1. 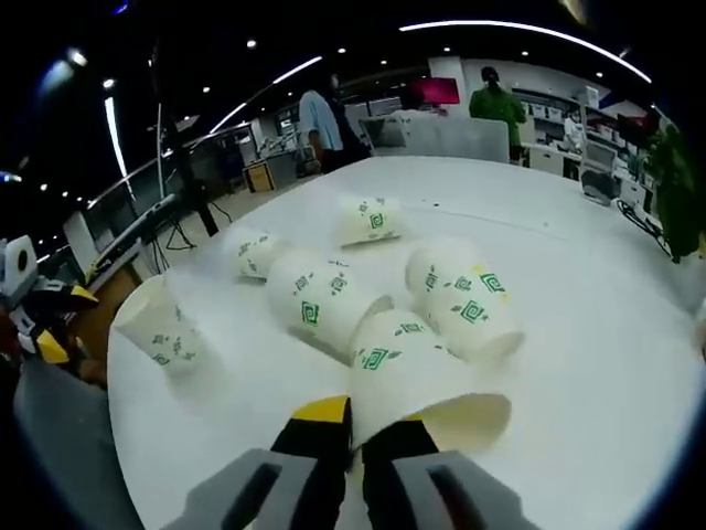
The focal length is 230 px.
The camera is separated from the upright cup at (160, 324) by 15.3 cm.
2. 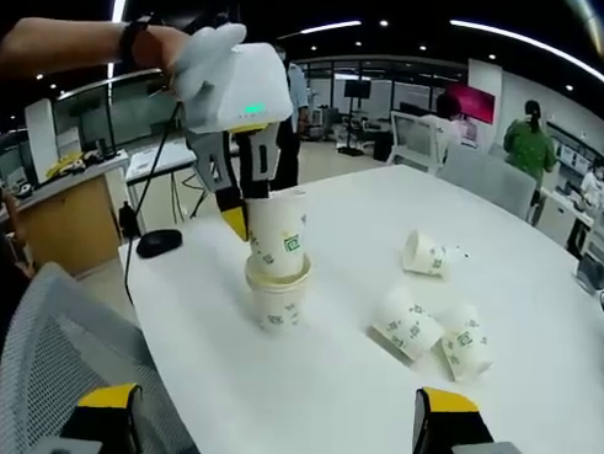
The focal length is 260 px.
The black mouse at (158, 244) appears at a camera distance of 44.5 cm.
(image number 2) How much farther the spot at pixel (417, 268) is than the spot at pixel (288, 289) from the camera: 15.2 cm.
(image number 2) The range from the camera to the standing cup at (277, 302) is 26.9 cm.
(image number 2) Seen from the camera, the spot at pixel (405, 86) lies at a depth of 419.4 cm.
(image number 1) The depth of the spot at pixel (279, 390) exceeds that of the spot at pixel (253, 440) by 3.4 cm.
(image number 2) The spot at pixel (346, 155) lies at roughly 410.6 cm from the camera.
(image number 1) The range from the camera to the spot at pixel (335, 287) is 16.1 cm.
